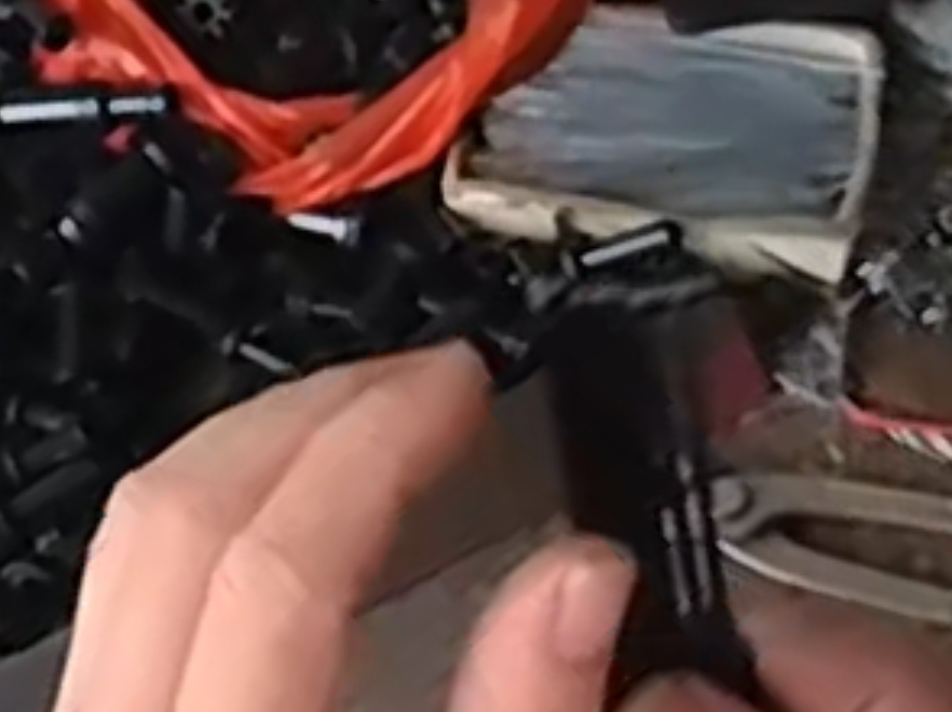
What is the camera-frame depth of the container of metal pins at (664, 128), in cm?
58.1
